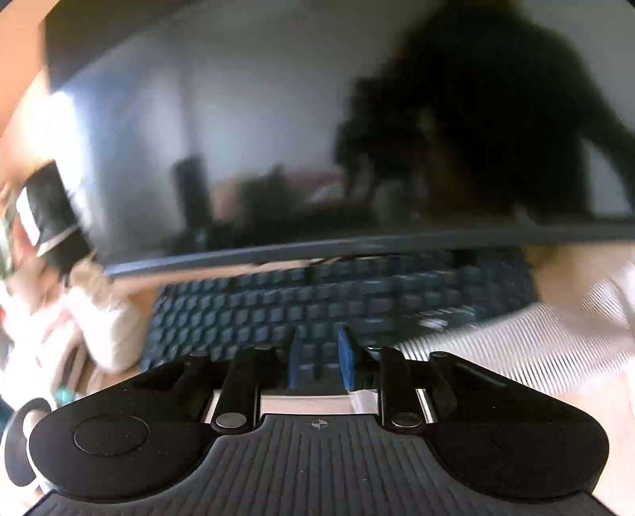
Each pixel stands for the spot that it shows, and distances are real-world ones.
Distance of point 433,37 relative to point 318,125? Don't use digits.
One hundred eleven millimetres
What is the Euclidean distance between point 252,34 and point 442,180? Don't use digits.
One hundred eighty-two millimetres
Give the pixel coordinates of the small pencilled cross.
Not found
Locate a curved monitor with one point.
317,139
